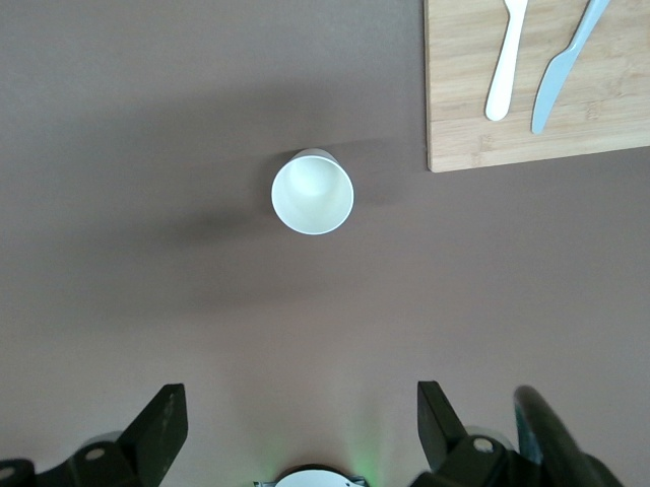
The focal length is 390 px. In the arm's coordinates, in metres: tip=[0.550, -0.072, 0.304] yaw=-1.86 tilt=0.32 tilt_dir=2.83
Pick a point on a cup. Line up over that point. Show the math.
Cup: at (312, 192)
Where the gripper would land: (316, 183)
Error right in the picture ≈ -0.004 m
Error up in the picture ≈ -0.010 m
Picture right, in the arm's axes = (cos(yaw), sin(yaw)) = (cos(-1.86), sin(-1.86)) = (-0.285, -0.958)
Picture up, in the arm's axes = (-sin(yaw), cos(yaw)) = (0.958, -0.285)
Move = error right × picture right + error up × picture up = -0.004 × (-0.285, -0.958) + (-0.010) × (0.958, -0.285) = (-0.008, 0.007) m
Target = tip + move = (0.550, -0.072) + (-0.008, 0.007) = (0.542, -0.065) m
Length of the move = √((-0.008)² + 0.007²) = 0.011 m
Lined up to begin with (within 0.02 m)? 0.011 < 0.02, so yes
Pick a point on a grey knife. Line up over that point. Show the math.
Grey knife: at (561, 65)
Where the gripper would land: (316, 183)
Error right in the picture ≈ 0.239 m
Error up in the picture ≈ 0.121 m
Picture right, in the arm's axes = (cos(yaw), sin(yaw)) = (cos(-1.86), sin(-1.86)) = (-0.285, -0.958)
Picture up, in the arm's axes = (-sin(yaw), cos(yaw)) = (0.958, -0.285)
Move = error right × picture right + error up × picture up = 0.239 × (-0.285, -0.958) + 0.121 × (0.958, -0.285) = (0.048, -0.263) m
Target = tip + move = (0.550, -0.072) + (0.048, -0.263) = (0.598, -0.335) m
Length of the move = √(0.048² + (-0.263)²) = 0.267 m
Lined up to begin with (within 0.02 m)? 0.267 ≥ 0.02, so no
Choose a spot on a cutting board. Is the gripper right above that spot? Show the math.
Cutting board: at (601, 111)
Where the gripper would land: (316, 183)
Error right in the picture ≈ 0.294 m
Error up in the picture ≈ 0.078 m
Picture right, in the arm's axes = (cos(yaw), sin(yaw)) = (cos(-1.86), sin(-1.86)) = (-0.285, -0.958)
Picture up, in the arm's axes = (-sin(yaw), cos(yaw)) = (0.958, -0.285)
Move = error right × picture right + error up × picture up = 0.294 × (-0.285, -0.958) + 0.078 × (0.958, -0.285) = (-0.009, -0.304) m
Target = tip + move = (0.550, -0.072) + (-0.009, -0.304) = (0.541, -0.376) m
Length of the move = √((-0.009)² + (-0.304)²) = 0.304 m
Lined up (within 0.02 m)? 0.304 ≥ 0.02, so no
